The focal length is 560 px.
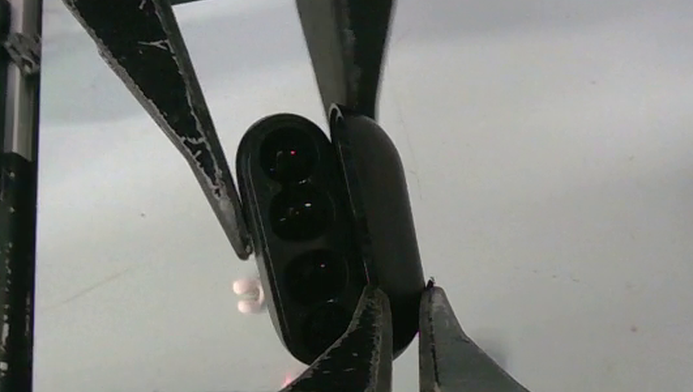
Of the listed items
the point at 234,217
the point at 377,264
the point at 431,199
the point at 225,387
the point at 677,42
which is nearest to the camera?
the point at 377,264

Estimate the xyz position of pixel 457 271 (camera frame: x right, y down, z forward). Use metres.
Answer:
(0.088, 0.059, 0.434)

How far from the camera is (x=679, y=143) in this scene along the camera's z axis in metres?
0.456

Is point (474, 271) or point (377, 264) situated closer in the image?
point (377, 264)

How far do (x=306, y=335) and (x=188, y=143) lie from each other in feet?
0.181

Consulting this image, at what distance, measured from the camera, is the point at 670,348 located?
1.304 feet

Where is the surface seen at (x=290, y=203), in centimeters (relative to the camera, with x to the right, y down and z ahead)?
(-1.4, 0.2, 14.5)

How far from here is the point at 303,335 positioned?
14.3 cm

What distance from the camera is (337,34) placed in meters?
0.137

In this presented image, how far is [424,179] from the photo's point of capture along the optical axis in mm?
464

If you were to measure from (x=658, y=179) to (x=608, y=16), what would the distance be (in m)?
0.165

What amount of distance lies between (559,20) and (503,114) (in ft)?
0.372

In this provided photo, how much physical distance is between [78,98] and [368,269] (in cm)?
45.7

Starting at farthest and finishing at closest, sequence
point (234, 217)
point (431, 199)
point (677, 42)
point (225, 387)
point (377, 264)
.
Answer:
point (677, 42) > point (431, 199) > point (225, 387) > point (234, 217) > point (377, 264)

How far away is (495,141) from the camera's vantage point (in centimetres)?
47.1

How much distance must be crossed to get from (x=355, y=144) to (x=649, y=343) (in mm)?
368

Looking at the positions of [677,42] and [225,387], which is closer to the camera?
[225,387]

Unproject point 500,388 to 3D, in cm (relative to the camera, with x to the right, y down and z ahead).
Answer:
(2.2, 2.8, 7.7)

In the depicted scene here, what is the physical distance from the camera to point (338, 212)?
0.476 ft

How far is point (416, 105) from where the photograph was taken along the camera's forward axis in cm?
48.9

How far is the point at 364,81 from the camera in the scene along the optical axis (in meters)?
0.144

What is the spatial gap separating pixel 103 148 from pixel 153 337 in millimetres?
168

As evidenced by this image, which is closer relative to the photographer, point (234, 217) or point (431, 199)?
point (234, 217)
